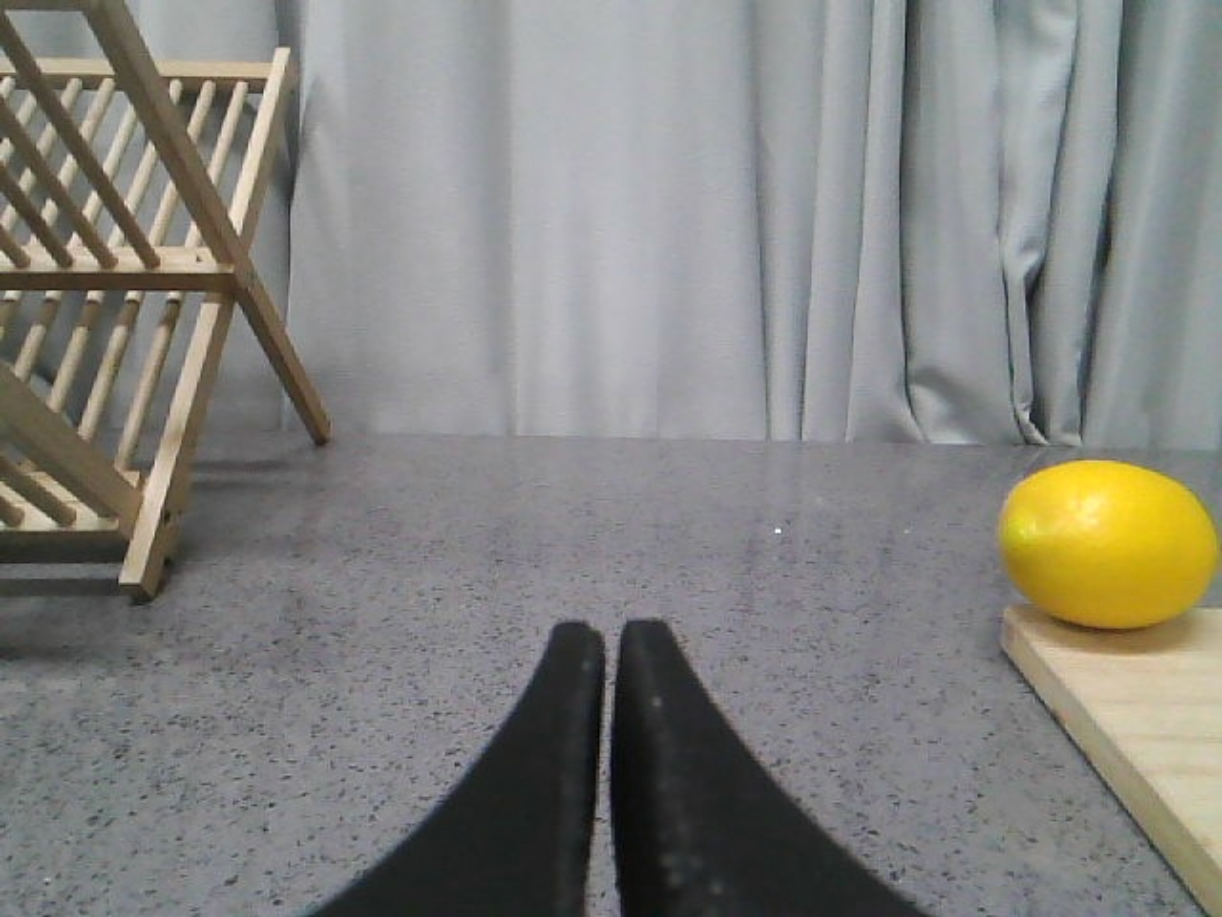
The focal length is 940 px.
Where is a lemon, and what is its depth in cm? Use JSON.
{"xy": [1110, 545], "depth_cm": 34.1}
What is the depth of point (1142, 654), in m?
0.356
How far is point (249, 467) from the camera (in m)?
0.652
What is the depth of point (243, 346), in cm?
72.7
